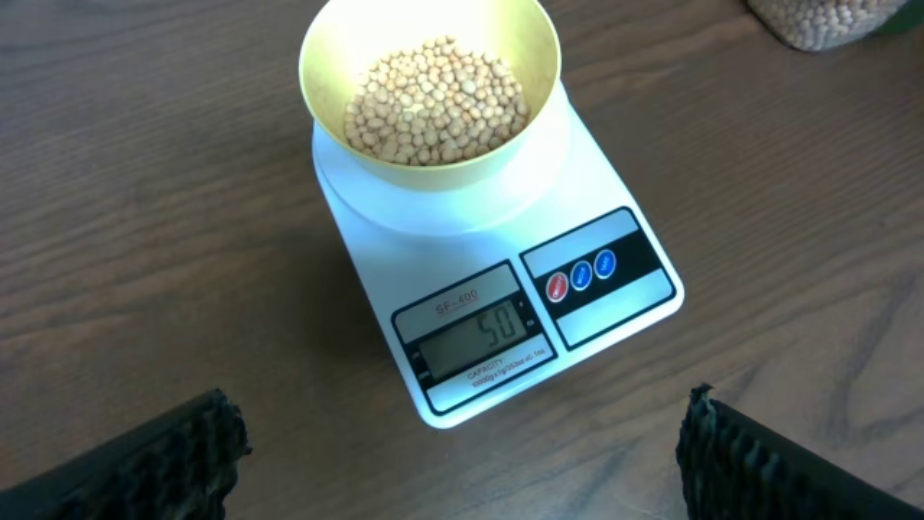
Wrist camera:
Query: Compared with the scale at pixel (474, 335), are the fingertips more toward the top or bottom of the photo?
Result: bottom
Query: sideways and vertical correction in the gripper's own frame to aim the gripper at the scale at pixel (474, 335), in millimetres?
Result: 5 right / 64 down
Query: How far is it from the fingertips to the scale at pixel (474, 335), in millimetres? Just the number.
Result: 138
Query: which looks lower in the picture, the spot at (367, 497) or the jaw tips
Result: the spot at (367, 497)
